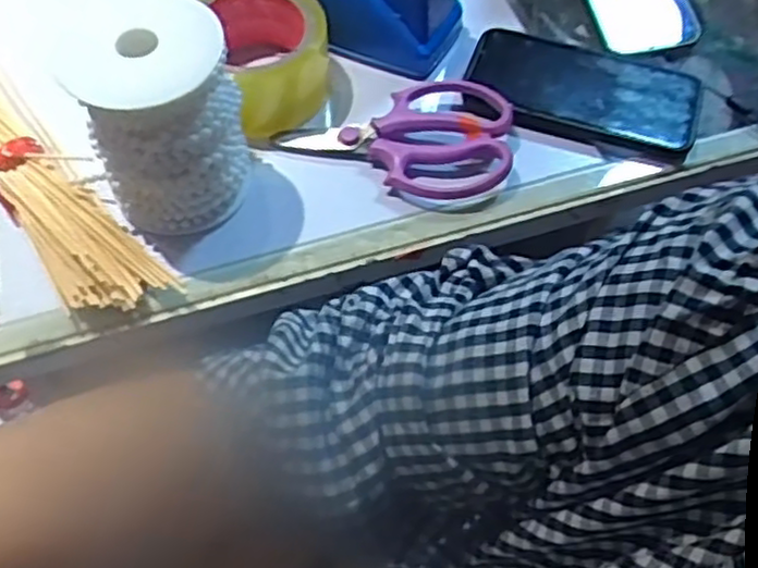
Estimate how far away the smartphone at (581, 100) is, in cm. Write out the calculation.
Edge pixels: (467, 66), (697, 123)
True span parallel to the image plane ≈ 16.9 cm
Apparent span = sqrt((697 - 467)^2 + (123 - 66)^2) = 237 px
Focal length ≈ 770 px
Depth = focal length * true span / apparent span = 770 * 16.9 / 237 = 54.9 cm
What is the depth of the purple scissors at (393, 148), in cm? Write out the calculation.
Edge pixels: (274, 143), (508, 145)
True span parallel to the image plane ≈ 15.9 cm
Apparent span = sqrt((508 - 274)^2 + (145 - 143)^2) = 234 px
Depth = focal length * true span / apparent span = 770 * 15.9 / 234 = 52.3 cm
